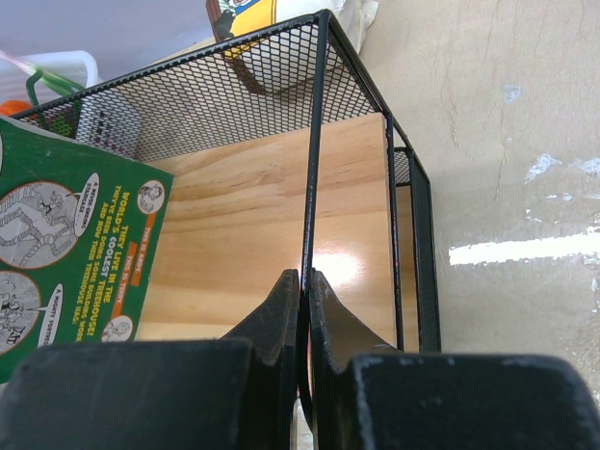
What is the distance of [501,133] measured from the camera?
331 mm

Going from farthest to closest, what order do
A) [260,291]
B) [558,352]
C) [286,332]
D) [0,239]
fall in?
[558,352]
[260,291]
[0,239]
[286,332]

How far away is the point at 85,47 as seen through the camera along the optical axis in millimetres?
514

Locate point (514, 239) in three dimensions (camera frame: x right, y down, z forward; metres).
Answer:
(0.182, 0.012, 0.314)

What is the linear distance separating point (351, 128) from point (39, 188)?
159 mm

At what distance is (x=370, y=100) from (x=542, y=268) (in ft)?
0.72

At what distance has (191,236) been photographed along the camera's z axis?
9.91 inches

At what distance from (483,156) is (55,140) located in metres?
0.32

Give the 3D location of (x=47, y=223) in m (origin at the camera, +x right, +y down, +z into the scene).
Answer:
(-0.126, -0.001, 0.189)

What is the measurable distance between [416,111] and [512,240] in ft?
0.49

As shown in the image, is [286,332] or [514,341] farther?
[514,341]

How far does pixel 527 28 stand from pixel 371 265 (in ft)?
0.96

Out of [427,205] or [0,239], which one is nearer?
[0,239]

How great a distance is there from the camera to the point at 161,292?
25.7 cm

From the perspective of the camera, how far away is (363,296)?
19.4 cm

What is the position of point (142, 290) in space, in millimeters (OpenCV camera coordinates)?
(-107, 45, 258)

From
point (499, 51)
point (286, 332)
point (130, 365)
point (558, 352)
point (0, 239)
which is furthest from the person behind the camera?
point (499, 51)

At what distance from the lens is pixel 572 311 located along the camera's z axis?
0.29 metres

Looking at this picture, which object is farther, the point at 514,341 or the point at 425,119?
the point at 425,119

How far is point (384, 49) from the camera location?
0.39 m

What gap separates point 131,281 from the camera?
0.815ft

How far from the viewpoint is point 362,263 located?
197mm

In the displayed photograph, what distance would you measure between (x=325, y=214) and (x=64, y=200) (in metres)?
0.14
